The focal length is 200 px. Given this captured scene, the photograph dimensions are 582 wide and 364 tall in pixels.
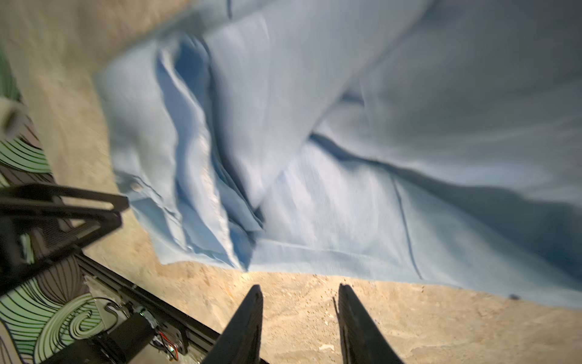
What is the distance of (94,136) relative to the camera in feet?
1.047

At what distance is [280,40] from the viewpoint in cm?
14.8

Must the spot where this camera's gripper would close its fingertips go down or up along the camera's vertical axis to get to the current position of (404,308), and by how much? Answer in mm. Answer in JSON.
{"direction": "down", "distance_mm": 55}

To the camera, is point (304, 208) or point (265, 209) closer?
point (304, 208)

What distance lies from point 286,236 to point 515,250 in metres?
0.165

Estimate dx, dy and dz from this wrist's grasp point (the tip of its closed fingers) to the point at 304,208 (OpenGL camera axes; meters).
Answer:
(0.006, 0.027, -0.081)

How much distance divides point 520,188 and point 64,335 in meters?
0.937

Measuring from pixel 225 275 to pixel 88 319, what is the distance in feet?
2.068

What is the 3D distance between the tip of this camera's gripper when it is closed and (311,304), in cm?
15.3

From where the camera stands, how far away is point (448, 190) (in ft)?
0.445

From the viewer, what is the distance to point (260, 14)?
14.9 centimetres

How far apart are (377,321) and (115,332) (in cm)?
45.6

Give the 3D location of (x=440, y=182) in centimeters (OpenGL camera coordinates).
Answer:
(9.4, -0.2, -13.6)

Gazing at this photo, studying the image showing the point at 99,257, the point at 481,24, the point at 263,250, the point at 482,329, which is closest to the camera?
the point at 481,24

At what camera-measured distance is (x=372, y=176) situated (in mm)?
146

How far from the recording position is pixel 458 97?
0.120 meters

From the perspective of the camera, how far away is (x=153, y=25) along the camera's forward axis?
0.665 ft

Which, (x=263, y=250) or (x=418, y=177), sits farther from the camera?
(x=263, y=250)

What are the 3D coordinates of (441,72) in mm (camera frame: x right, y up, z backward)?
(84, 59, -120)

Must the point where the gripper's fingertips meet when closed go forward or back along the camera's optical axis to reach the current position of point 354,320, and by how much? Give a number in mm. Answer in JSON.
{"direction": "back", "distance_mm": 19}

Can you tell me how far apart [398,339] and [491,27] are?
23.1 cm

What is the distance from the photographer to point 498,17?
105mm

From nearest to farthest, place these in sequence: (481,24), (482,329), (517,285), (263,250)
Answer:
(481,24), (517,285), (482,329), (263,250)

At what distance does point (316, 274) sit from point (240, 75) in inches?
7.17

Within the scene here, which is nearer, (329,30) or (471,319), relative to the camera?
(329,30)

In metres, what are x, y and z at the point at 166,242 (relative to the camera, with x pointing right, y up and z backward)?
(-0.156, -0.070, -0.241)

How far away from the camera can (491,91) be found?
114 mm
